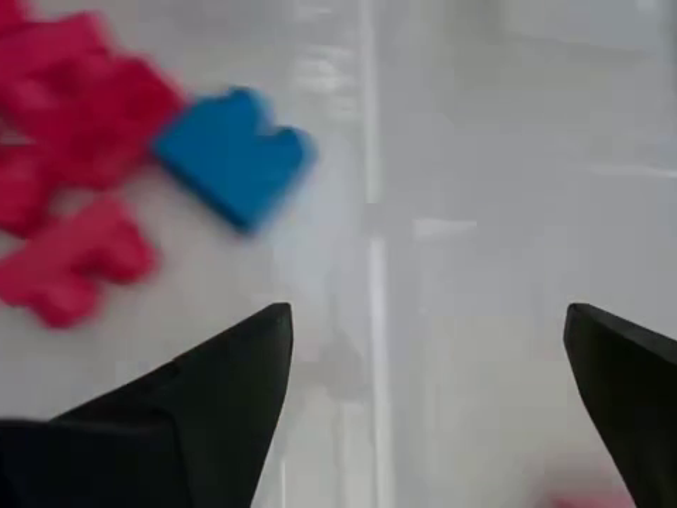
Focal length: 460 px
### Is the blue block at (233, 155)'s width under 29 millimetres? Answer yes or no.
no

